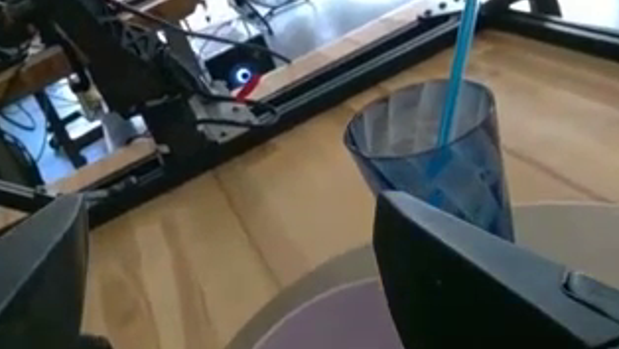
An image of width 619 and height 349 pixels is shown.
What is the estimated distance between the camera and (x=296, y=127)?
0.716 meters

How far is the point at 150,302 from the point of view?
21.01 inches

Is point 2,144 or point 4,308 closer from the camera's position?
point 4,308

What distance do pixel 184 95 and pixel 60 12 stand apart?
0.168 metres

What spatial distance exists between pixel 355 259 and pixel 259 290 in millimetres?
77

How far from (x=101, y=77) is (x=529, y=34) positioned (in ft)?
1.437

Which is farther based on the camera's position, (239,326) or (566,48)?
(566,48)

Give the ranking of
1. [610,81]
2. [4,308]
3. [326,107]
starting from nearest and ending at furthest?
[4,308] → [610,81] → [326,107]

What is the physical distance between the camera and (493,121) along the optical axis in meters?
0.387

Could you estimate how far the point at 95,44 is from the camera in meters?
0.575

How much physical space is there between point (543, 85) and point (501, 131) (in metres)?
0.074

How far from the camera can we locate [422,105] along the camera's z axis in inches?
17.19

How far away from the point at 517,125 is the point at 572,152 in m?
0.063

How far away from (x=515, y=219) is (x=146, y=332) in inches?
11.13

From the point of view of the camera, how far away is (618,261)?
0.416 meters

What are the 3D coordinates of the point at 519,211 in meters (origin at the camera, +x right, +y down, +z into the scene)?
(0.141, 0.024, 0.480)

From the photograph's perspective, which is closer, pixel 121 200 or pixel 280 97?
pixel 121 200

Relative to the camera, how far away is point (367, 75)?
2.382 ft

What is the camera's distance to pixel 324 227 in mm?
540

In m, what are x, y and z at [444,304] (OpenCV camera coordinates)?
(0.017, 0.017, 0.091)

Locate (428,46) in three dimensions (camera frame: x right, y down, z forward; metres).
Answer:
(0.128, -0.143, 0.737)

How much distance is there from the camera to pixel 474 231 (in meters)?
0.095

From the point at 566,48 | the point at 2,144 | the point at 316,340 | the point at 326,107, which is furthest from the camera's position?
the point at 2,144
